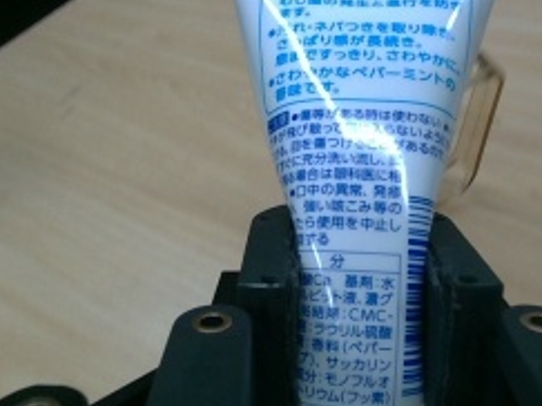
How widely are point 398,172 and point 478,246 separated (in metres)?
0.196

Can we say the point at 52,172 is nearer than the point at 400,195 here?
No

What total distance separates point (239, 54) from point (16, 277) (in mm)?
244

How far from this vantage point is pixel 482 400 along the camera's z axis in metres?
0.072

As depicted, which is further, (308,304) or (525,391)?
(308,304)

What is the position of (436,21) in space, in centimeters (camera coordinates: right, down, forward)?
(2.9, -3.1, 8.2)

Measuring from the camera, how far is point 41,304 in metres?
0.291

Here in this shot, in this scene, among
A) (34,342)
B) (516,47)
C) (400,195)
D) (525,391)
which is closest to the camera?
(525,391)

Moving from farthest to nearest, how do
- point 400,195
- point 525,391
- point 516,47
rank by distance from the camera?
point 516,47 → point 400,195 → point 525,391

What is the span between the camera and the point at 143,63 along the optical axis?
1.455ft

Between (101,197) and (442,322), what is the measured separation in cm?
30.3

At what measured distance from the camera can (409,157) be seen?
0.079m

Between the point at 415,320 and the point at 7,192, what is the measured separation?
1.177 ft

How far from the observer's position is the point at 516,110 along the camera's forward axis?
0.308 metres

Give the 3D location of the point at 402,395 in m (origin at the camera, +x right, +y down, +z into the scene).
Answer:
(0.022, 0.031, 0.077)

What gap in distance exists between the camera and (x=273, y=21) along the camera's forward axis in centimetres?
8.5

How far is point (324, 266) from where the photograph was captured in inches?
3.14

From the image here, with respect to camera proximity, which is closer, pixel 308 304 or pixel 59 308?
pixel 308 304

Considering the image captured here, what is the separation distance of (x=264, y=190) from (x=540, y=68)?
8.40 inches

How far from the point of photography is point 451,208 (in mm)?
269

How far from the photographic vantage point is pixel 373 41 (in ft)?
0.271

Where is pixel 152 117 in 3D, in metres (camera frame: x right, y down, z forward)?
(-0.091, -0.067, 0.387)
